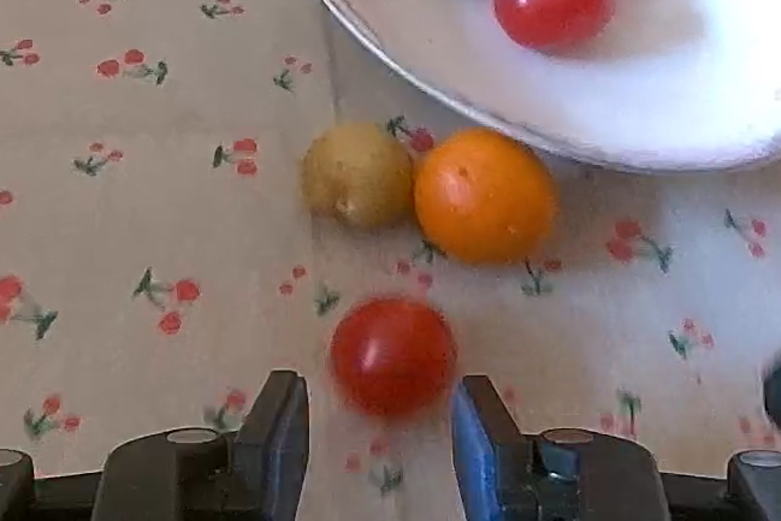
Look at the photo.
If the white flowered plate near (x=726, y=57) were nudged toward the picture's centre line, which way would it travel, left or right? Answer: left
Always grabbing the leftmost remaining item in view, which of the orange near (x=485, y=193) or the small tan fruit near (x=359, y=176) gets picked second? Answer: the orange
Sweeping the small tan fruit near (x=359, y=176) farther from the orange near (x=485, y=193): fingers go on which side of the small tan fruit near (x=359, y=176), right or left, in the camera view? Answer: right
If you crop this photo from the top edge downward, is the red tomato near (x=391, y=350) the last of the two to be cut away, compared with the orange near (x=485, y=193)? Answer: yes
